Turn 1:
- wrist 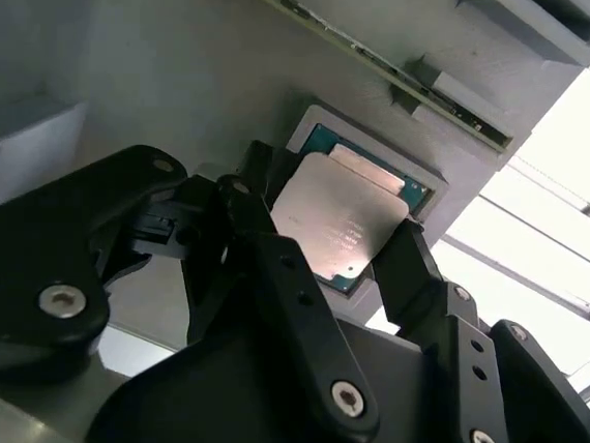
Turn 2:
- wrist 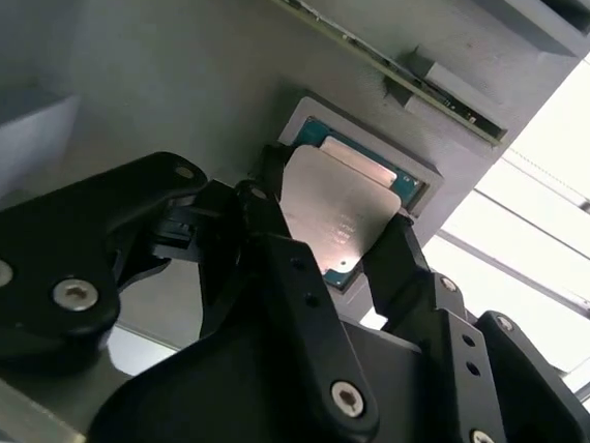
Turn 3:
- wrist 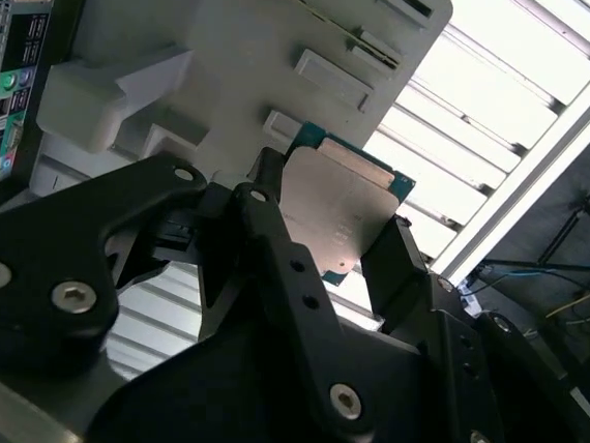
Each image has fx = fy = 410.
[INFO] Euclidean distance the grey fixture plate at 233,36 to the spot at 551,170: 265 mm
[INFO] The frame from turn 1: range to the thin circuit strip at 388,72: 126 mm
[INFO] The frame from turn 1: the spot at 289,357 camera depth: 66 mm
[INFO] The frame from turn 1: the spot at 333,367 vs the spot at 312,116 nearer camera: the spot at 333,367
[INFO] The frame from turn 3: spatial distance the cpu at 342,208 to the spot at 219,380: 88 mm
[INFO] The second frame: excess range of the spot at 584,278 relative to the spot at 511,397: 86 mm
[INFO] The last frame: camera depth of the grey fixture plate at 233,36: 280 mm
